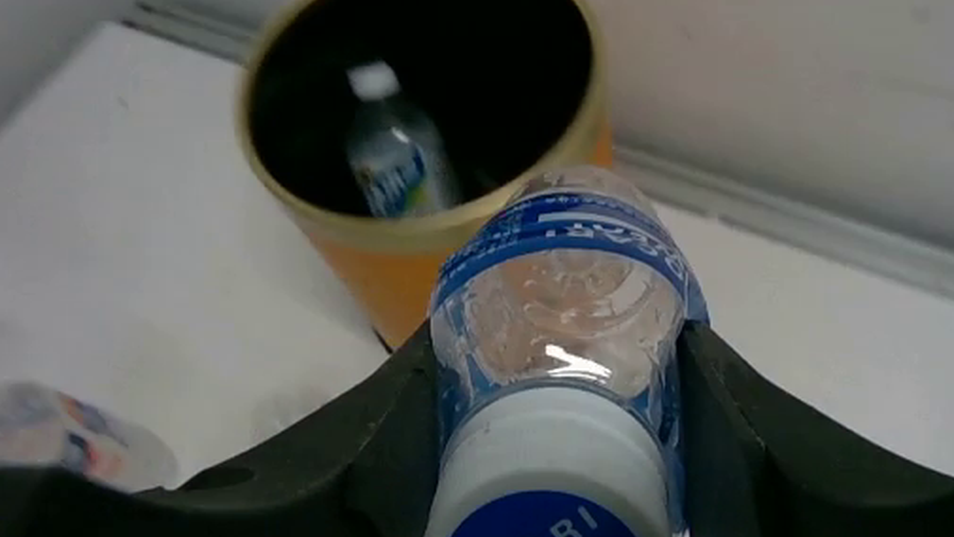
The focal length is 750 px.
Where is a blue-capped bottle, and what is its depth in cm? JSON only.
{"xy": [563, 303], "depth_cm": 12.6}
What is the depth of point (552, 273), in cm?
13.1
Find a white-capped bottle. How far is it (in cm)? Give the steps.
Pixel: (391, 146)
Opposite edges: (348, 155), (434, 126)
Size in pixels = √((434 - 348)² + (155 - 126)²) = 91 px
Real size ≈ 6.1 cm
Depth = focal length · real size / size in pixels = 750 · 6.1 / 91 = 50.3 cm
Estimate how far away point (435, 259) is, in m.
0.405
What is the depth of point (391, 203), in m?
0.503
